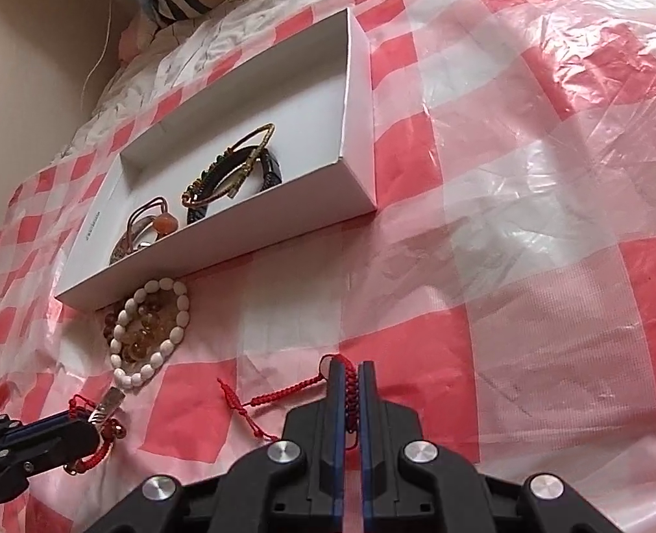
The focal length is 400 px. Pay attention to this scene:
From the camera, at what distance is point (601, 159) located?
0.11 meters

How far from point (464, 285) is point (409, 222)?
41 millimetres

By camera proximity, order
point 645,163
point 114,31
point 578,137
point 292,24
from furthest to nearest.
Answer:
point 114,31
point 292,24
point 578,137
point 645,163

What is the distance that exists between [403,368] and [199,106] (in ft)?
1.02

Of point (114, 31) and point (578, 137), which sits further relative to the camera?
point (114, 31)

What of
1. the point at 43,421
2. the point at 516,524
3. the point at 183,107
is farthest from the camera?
the point at 183,107

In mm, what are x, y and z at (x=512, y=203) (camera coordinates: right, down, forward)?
(66, -23, 131)

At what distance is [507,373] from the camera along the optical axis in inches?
4.38

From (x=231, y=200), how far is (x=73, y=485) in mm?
219

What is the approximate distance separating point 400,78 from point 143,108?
527 mm

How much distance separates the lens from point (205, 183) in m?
0.27

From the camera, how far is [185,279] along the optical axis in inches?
9.51

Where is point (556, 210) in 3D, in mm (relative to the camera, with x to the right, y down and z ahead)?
(76, -19, 118)

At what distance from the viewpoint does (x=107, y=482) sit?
180 millimetres

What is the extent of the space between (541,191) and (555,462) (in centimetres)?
9.0

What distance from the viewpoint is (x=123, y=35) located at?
2.767ft

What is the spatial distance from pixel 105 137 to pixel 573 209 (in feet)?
2.42

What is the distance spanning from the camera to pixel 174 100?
1.733 ft

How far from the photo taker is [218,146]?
0.32 m

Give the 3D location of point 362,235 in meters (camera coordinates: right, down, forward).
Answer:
(0.015, -0.014, 0.180)

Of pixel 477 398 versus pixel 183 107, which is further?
pixel 183 107

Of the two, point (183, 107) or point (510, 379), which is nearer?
point (510, 379)

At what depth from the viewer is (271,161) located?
0.23 metres
